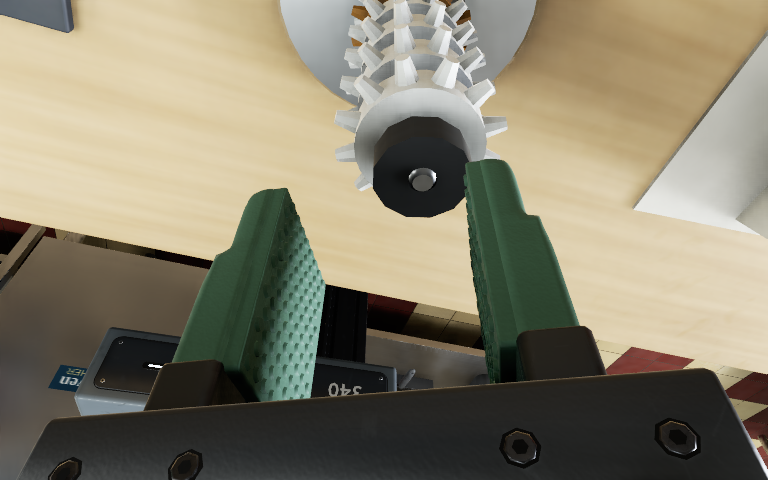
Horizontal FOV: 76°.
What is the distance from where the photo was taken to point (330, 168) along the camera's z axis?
14.06 inches

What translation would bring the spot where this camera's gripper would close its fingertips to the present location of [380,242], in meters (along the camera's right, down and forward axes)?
(-0.004, 0.005, 0.277)

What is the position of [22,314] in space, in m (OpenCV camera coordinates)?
(-0.880, 0.181, 1.189)

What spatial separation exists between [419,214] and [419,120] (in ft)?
0.096

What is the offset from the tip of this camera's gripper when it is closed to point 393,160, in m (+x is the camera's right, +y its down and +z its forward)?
(0.002, -0.020, 0.008)

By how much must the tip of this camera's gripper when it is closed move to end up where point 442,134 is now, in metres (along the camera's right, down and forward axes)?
(0.015, -0.027, 0.004)

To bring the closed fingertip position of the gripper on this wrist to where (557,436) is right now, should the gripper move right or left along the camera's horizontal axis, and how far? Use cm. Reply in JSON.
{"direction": "right", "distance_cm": 2.0}

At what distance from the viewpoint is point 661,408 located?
59 millimetres

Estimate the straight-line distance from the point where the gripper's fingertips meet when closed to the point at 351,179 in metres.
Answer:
0.238

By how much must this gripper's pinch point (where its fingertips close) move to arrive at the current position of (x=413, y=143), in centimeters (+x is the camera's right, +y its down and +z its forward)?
(0.7, -2.4, 0.4)

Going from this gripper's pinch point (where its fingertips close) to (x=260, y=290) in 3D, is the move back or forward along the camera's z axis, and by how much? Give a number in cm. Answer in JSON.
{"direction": "back", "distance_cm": 3.4}

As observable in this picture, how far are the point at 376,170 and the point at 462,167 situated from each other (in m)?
0.025

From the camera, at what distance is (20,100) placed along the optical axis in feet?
1.055

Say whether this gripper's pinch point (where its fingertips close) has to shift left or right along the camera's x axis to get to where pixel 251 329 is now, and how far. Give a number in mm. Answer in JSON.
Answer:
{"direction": "left", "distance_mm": 25}

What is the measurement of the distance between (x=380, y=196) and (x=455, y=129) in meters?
0.030

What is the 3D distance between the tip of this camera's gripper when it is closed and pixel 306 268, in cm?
2.4

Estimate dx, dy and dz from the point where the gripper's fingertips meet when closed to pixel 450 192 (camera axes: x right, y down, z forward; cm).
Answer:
(1.9, -1.2, 1.6)

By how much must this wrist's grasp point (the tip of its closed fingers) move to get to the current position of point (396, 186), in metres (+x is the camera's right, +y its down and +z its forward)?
(0.003, -0.013, 0.014)

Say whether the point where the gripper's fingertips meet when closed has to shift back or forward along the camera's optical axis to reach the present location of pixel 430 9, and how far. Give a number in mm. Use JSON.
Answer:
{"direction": "forward", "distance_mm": 45}

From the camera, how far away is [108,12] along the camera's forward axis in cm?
28.3
